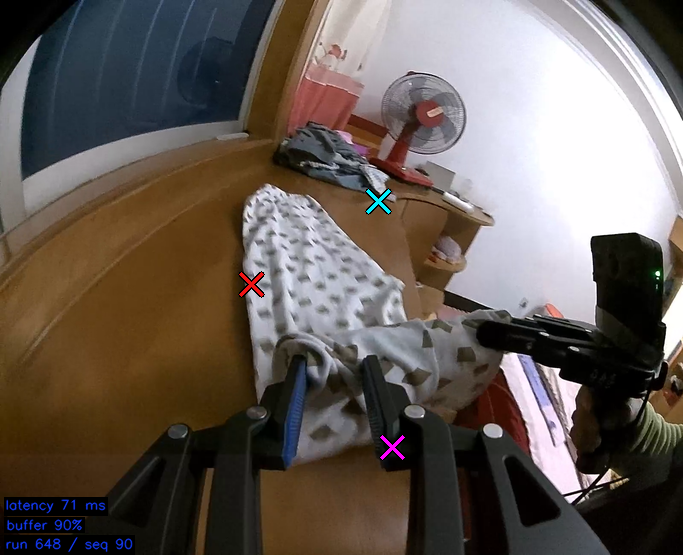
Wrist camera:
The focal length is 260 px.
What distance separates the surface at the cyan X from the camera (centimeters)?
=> 68.8 centimeters
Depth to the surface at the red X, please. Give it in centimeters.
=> 26.9 centimeters
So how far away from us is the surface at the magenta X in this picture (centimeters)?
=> 6.5 centimeters
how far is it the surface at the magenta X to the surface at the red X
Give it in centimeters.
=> 23.7 centimeters
